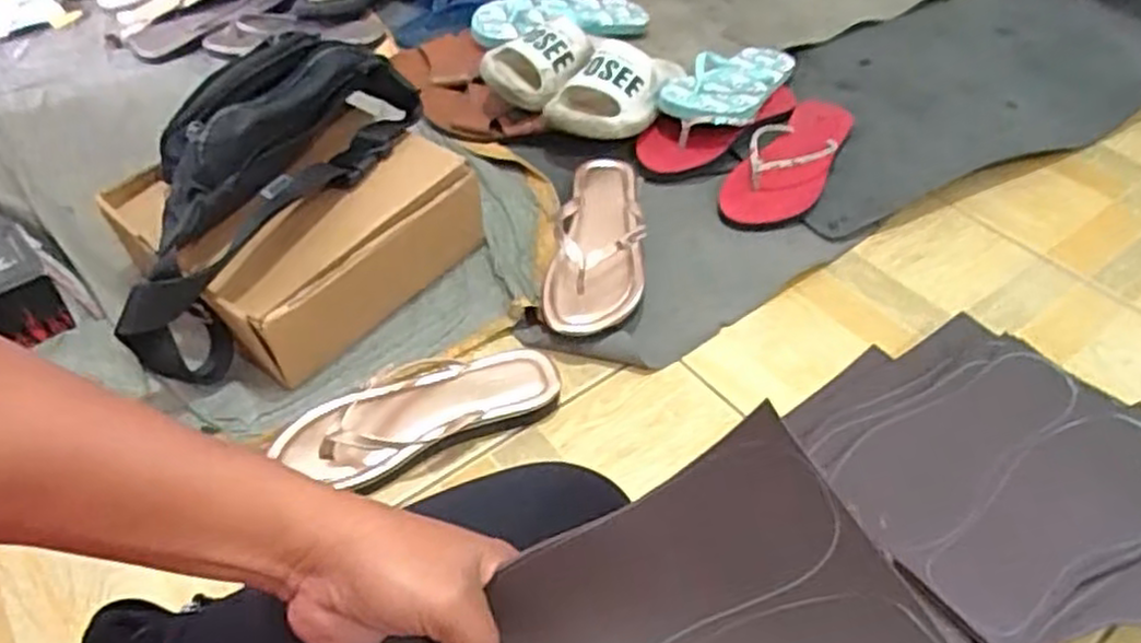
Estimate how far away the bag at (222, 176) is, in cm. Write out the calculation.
Edges: (363, 45), (132, 353)
Real span ≈ 35.6 cm
Span in pixels = √((363 - 132)² + (353 - 45)²) = 385 px
Focal length ≈ 800 px
Depth = focal length · real span / span in pixels = 800 · 35.6 / 385 = 74.0 cm
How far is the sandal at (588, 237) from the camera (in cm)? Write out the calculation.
Edges: (624, 161), (581, 336)
Real span ≈ 18.3 cm
Span in pixels = √((624 - 581)² + (336 - 161)²) = 180 px
Depth = focal length · real span / span in pixels = 800 · 18.3 / 180 = 81.3 cm
